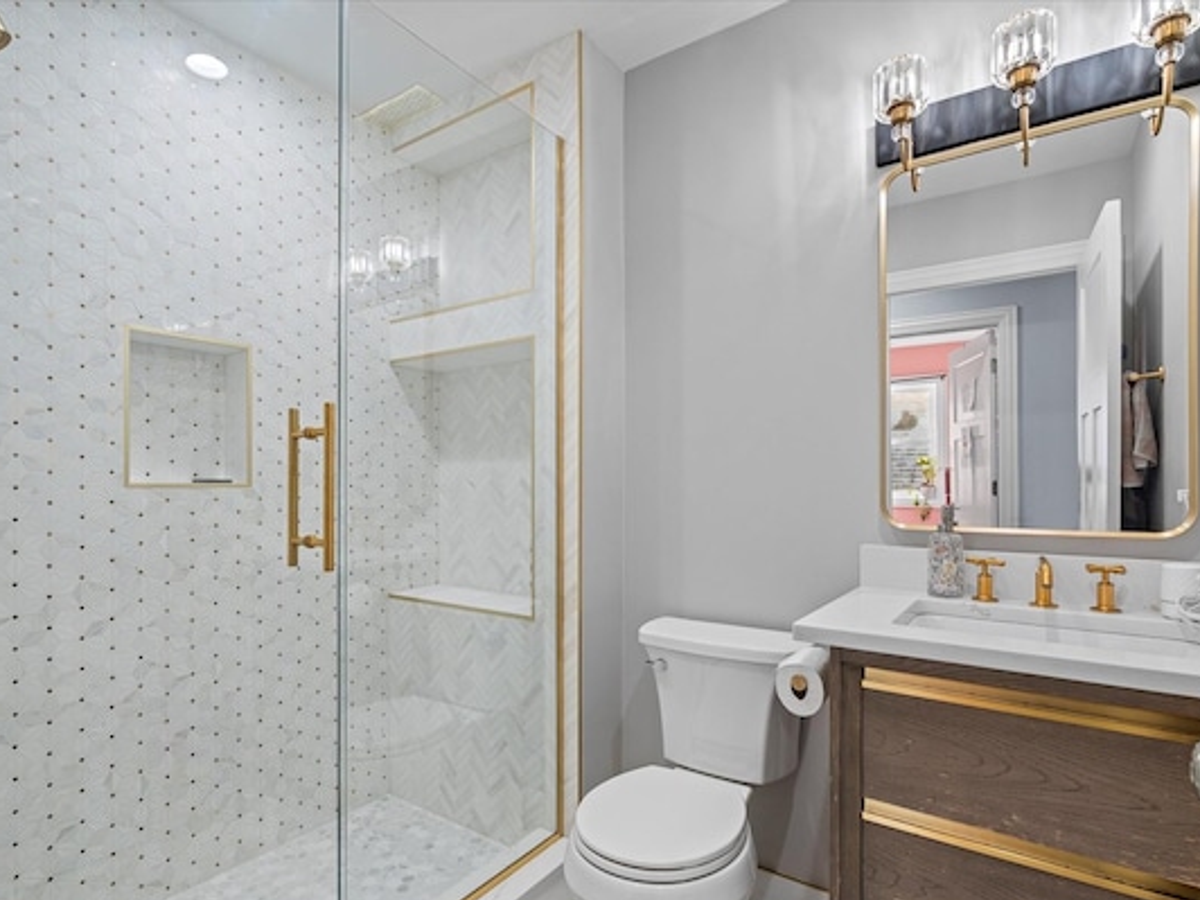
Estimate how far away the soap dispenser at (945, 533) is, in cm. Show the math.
Edges: (946, 468), (946, 598)
True size ≈ 29.8 cm
Size in the image = 598 − 468 = 130 px
Focal length ≈ 710 px
Depth = focal length × true size ÷ size in the image = 710 × 29.8 ÷ 130 = 162.8 cm
